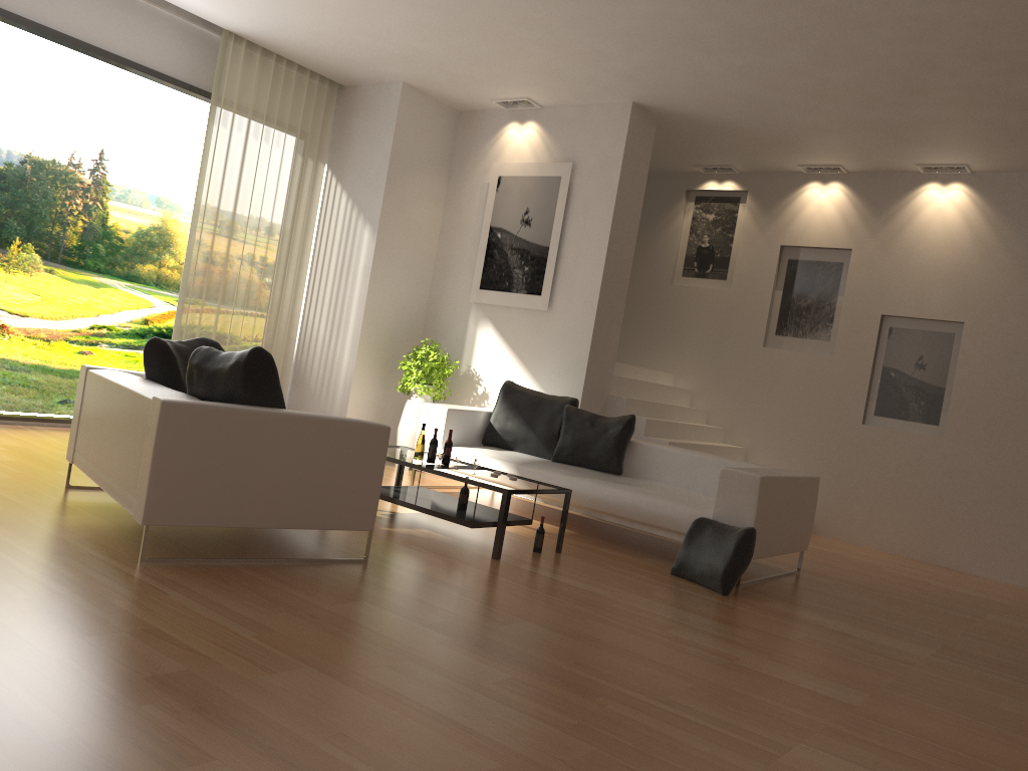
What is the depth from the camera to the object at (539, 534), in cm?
580.1
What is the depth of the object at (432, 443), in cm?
606.9
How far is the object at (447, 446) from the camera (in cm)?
611.1
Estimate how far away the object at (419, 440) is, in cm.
613.2
